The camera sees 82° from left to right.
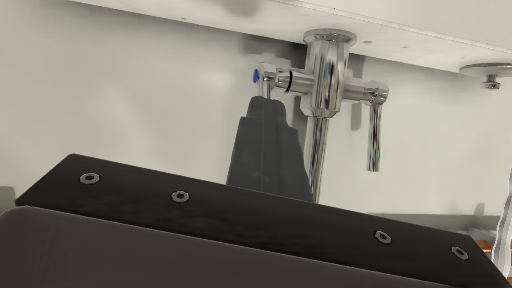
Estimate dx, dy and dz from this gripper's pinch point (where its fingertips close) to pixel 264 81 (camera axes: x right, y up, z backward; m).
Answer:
(0.003, 0.041, -0.089)

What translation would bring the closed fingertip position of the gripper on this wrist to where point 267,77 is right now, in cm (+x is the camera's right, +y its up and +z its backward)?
(0.6, 4.4, -8.9)

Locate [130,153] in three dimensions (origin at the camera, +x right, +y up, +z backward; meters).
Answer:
(-0.134, -0.010, -0.314)

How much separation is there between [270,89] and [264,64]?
2.4cm

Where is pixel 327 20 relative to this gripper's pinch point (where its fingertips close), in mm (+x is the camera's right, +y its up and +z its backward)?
(57, 89, -69)

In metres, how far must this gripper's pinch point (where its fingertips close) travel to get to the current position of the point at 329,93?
0.12

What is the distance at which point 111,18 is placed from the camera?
29.4 centimetres

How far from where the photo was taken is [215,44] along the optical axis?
32.2 centimetres

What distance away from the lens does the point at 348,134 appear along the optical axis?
14.91 inches

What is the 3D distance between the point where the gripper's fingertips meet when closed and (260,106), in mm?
23

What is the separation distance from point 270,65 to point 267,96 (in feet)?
0.11

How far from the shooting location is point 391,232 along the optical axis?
0.07 metres

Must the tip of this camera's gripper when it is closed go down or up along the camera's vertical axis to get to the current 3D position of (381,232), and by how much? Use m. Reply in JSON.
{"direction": "down", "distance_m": 0.040}

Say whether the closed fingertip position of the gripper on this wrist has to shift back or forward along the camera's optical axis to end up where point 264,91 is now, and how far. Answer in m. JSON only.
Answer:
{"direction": "forward", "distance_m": 0.082}

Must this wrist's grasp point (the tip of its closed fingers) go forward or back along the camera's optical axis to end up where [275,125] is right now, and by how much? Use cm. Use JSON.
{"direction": "back", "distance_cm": 4.1}

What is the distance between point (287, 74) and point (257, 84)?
1.24 inches

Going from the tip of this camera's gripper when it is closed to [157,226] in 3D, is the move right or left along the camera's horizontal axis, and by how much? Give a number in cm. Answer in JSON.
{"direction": "left", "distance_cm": 2.5}

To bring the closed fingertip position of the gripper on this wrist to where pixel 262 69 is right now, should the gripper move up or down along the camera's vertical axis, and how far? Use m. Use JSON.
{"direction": "up", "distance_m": 0.052}

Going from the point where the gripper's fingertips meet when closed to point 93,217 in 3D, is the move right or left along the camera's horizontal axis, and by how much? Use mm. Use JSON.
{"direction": "left", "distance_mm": 37}

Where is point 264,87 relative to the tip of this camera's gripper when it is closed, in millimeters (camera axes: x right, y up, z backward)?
(3, 34, -85)
